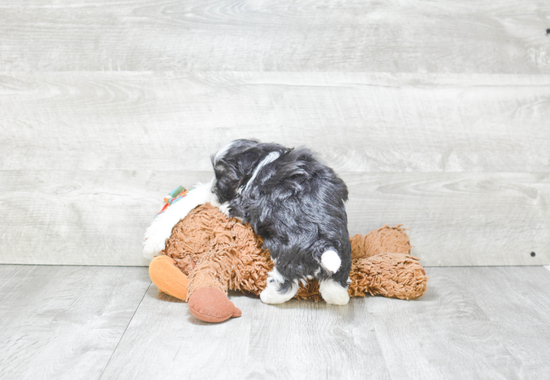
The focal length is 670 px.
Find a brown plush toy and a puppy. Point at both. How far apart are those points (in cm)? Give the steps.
Brown plush toy: at (248, 266), depth: about 98.8 cm
Puppy: at (278, 215), depth: about 94.5 cm
Offset in the image plane: about 8.8 cm
Depth offset = 98.8 - 94.5 = 4.3 cm
Distance = sqrt(offset in the image plane^2 + depth offset^2) = sqrt(8.8^2 + 4.3^2) = 9.8 cm
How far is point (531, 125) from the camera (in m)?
1.129
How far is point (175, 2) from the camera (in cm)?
107.6
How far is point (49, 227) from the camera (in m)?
1.135
